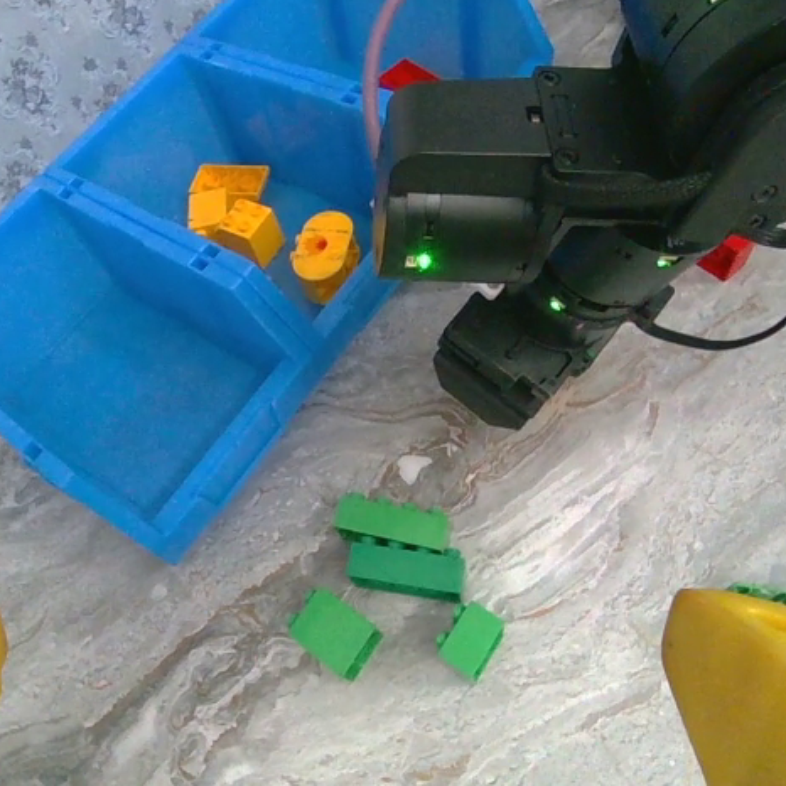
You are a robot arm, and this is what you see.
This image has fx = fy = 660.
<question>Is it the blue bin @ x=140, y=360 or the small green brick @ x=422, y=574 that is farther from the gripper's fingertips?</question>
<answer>The blue bin</answer>
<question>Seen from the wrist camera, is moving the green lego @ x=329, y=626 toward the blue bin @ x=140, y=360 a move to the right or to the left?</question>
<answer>Left</answer>
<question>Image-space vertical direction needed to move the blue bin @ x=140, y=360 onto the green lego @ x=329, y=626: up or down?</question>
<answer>Down</answer>
